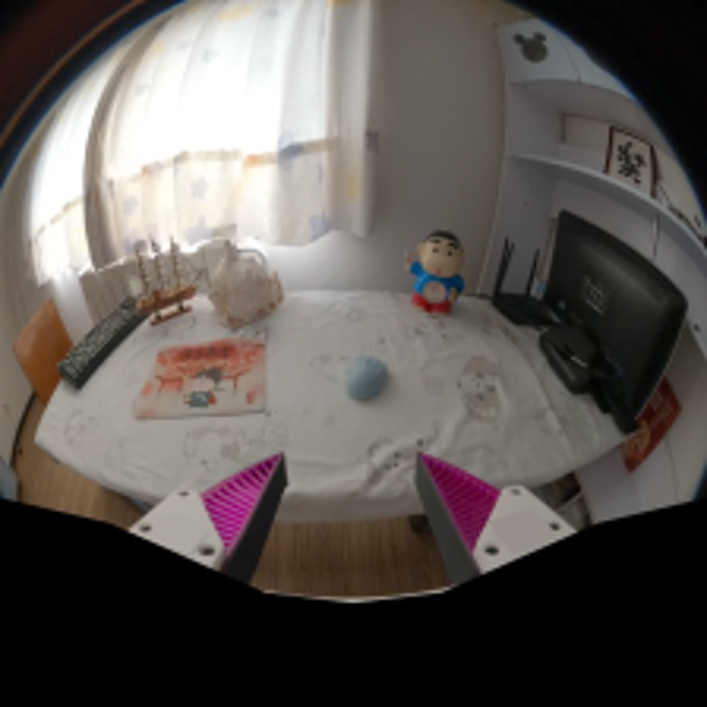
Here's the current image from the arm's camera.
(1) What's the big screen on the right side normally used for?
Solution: Displaying computer output
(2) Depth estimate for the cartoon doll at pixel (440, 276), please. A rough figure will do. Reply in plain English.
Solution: The photo places the cartoon doll at pixel (440, 276) at a depth of 638 mm.
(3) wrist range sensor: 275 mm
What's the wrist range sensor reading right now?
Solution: The wrist range sensor reads 275 mm.
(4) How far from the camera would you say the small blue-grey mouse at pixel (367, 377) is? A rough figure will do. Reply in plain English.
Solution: Seen from the camera, the small blue-grey mouse at pixel (367, 377) lies at a depth of 468 mm.
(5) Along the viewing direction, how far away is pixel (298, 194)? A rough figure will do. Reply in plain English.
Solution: From where the picture was taken, pixel (298, 194) is about 671 mm away.
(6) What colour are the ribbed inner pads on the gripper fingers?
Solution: The ribbed pads are magenta.
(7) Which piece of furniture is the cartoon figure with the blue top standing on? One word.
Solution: Table
